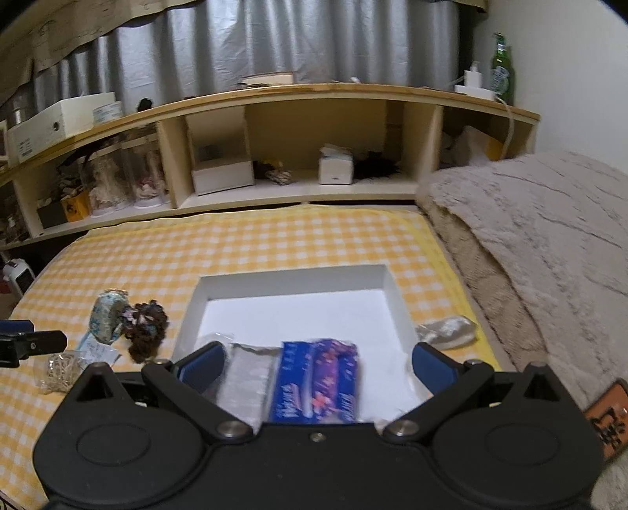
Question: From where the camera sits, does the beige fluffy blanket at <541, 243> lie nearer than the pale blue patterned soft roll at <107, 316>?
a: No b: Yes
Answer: b

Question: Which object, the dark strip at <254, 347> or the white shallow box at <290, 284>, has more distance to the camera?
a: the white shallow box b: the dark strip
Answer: a

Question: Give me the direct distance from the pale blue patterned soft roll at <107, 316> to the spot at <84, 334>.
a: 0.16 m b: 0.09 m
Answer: b

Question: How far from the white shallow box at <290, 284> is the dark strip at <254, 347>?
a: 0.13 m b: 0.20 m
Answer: a

